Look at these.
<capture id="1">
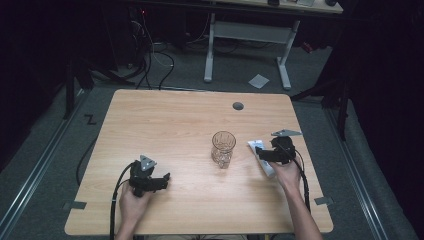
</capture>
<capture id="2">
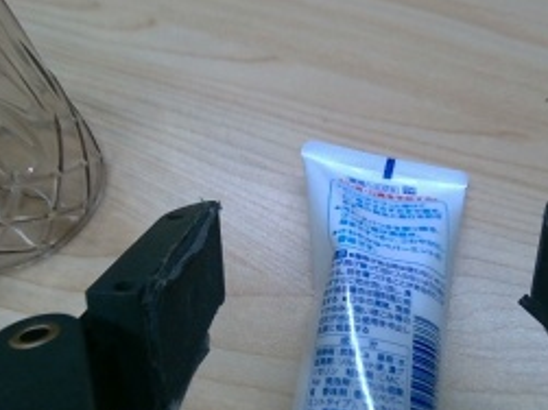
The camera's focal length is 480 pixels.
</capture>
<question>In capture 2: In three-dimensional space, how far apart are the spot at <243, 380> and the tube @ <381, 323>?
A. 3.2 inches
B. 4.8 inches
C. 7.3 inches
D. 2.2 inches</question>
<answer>D</answer>
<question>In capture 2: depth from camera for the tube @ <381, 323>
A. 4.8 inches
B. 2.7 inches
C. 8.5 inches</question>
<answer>A</answer>
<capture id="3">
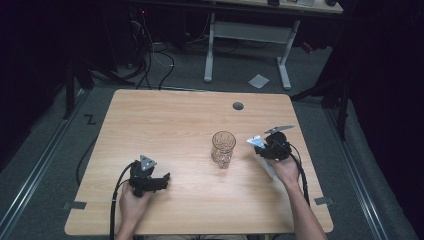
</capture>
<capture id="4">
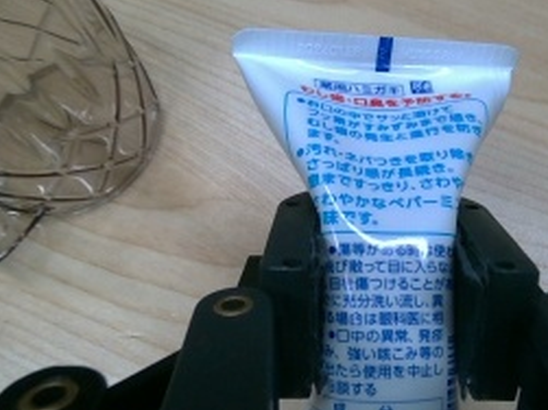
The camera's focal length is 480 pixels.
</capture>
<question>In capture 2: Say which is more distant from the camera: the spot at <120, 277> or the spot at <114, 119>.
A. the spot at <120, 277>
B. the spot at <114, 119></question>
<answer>B</answer>
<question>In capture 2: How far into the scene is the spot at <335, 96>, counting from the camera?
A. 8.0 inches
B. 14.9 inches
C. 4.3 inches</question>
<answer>A</answer>
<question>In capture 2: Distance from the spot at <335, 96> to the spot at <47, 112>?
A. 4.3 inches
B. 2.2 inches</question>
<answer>A</answer>
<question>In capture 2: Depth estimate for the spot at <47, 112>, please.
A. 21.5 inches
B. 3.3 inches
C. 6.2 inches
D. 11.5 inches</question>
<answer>C</answer>
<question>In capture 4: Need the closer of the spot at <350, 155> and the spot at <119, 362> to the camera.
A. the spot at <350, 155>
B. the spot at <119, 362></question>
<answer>A</answer>
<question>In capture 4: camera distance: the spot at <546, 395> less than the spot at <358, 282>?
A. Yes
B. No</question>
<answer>A</answer>
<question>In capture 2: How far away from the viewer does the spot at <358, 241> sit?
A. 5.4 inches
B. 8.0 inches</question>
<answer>A</answer>
